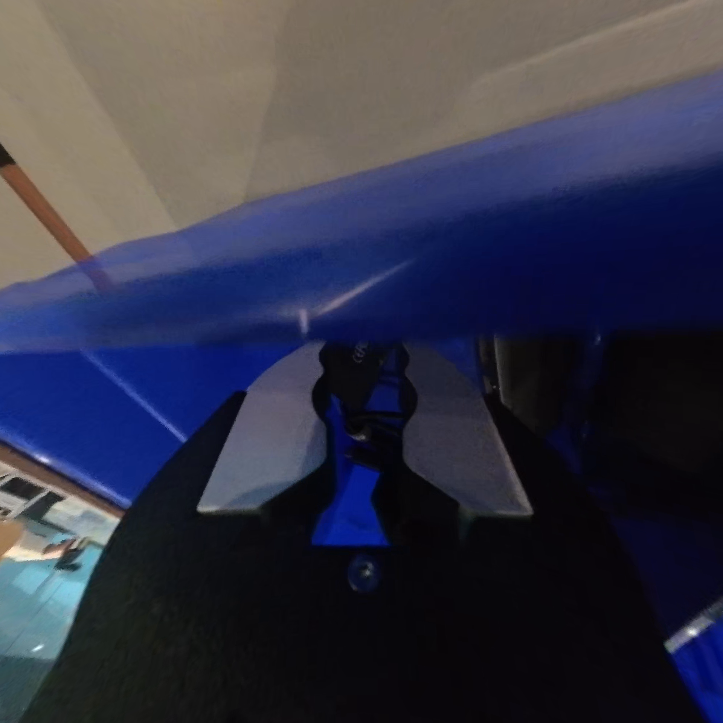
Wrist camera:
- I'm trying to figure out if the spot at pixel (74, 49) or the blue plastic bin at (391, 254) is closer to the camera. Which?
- The nearer one is the blue plastic bin at (391, 254).
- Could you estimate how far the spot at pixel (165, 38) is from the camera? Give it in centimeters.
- Roughly 9 centimeters from the viewpoint.
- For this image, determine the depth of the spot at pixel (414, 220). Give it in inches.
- I'd estimate 2 inches.
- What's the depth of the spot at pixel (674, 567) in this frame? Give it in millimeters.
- About 64 millimeters.
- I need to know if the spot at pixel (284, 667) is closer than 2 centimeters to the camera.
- Nope
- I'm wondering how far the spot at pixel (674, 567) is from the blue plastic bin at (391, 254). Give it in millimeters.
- Close to 91 millimeters.
